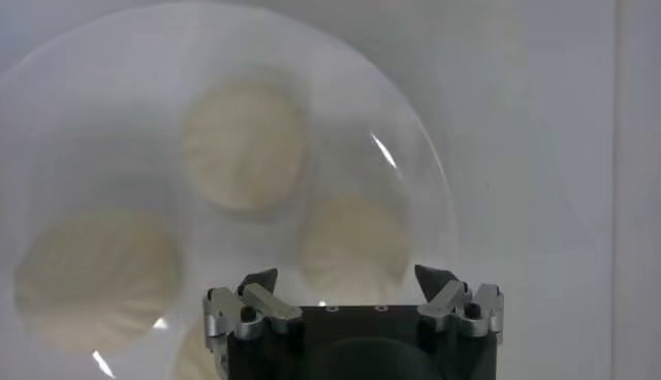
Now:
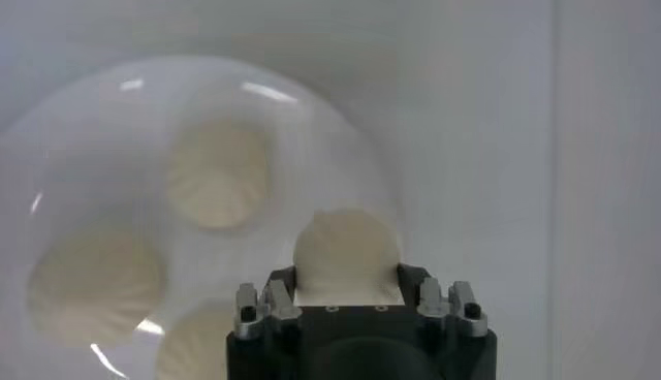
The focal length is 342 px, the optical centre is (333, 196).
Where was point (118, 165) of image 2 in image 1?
[123, 134]
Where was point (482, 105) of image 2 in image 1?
[545, 71]
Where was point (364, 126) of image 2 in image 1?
[411, 92]
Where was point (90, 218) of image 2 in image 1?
[90, 198]
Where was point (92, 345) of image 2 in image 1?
[94, 353]
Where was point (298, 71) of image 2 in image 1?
[335, 26]
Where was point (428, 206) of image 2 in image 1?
[483, 187]
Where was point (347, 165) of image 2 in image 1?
[395, 136]
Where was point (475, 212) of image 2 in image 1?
[536, 195]
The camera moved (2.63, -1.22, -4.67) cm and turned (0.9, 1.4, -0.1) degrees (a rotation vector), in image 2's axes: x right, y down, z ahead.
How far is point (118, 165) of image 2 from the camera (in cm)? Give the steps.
Match in image 1: (123, 134)
Lens distortion: small
Without the rotation = (123, 134) rotated by (-0.9, -1.4, 0.1) degrees = (112, 138)
Disparity in y = 138 - 165 = -27 px
Pixels from centre = 138 - 196 = -58 px
Depth = (focal length × move down - pixels from centre × move ahead) / disparity = (342 × (-1.22) - (-58) × (-4.67)) / (-27) = (-417.24 - 270.86) / (-27) = -688.1 / (-27) = 25.5 cm
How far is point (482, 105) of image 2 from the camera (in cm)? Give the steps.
Match in image 1: (545, 71)
Lens distortion: small
Without the rotation = (545, 71) rotated by (-0.9, -1.4, 0.1) degrees = (533, 79)
Disparity in x = 533 - 482 = 51 px
Pixels from centre = 533 - 333 = 200 px
Depth = (focal length × move right - pixels from centre × move ahead) / disparity = (342 × 2.63 - 200 × (-4.67)) / 51 = (899.46 - (-934)) / 51 = 1833.46 / 51 = 36.0 cm
